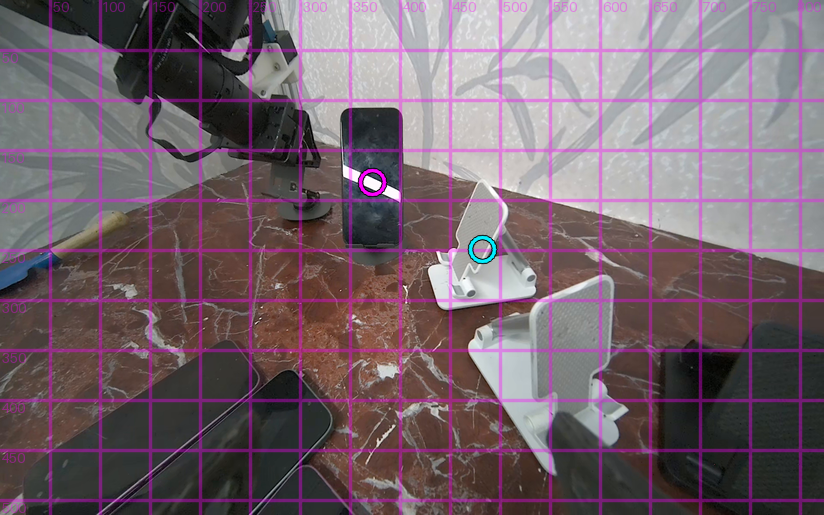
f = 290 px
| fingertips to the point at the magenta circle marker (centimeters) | left by 4, up by 1 and forward by 27 |
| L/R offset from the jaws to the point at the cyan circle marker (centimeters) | right by 7 |
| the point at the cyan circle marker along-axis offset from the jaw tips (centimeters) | 18 |
